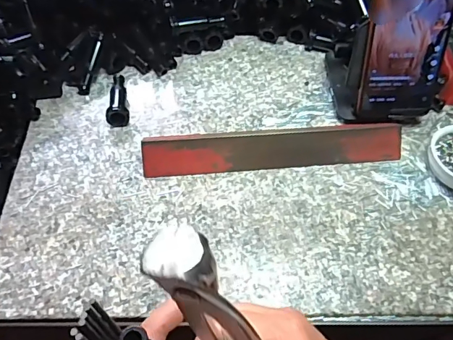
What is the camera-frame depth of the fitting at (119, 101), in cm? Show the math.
Edges: (117, 74), (117, 127)
True size parallel to the image plane ≈ 5.7 cm
Apparent size = 127 - 74 = 53 px
Focal length ≈ 430 px
Depth = focal length × true size / apparent size = 430 × 5.7 / 53 = 46.2 cm
